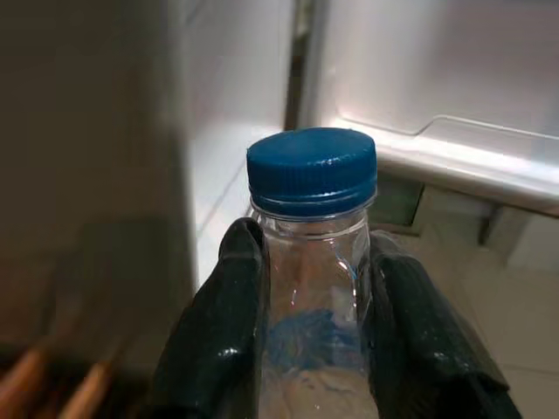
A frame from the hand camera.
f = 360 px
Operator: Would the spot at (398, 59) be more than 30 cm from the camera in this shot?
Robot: yes
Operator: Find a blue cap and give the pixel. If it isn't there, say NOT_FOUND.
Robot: (312, 170)
